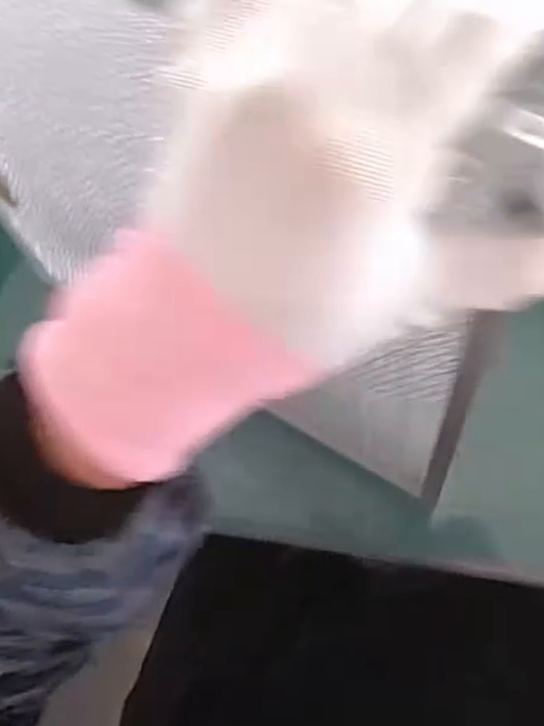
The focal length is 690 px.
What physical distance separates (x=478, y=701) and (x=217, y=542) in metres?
0.229

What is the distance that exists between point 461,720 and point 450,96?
1.669 feet

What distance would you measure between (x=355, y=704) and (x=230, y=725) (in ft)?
0.306

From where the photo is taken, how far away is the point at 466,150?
0.145 metres

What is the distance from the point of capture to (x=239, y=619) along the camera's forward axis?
52.9 centimetres

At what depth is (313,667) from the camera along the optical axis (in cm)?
53.4

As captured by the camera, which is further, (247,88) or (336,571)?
(336,571)

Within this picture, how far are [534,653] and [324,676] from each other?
163 mm

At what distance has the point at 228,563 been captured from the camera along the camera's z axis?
53.0 centimetres

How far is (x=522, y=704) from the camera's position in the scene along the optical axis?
0.517m

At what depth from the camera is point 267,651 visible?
530mm

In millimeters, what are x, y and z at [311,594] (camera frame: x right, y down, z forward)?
(34, 176, 544)

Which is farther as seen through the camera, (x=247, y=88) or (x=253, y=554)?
(x=253, y=554)

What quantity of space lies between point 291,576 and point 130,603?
32.1cm

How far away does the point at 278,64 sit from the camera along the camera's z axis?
139mm

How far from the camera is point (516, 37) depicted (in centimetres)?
14.2

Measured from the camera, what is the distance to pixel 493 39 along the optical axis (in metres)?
0.139

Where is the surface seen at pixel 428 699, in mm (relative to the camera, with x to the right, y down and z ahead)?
(122, 252, 527)

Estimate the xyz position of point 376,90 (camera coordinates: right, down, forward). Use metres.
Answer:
(0.022, -0.055, 0.133)
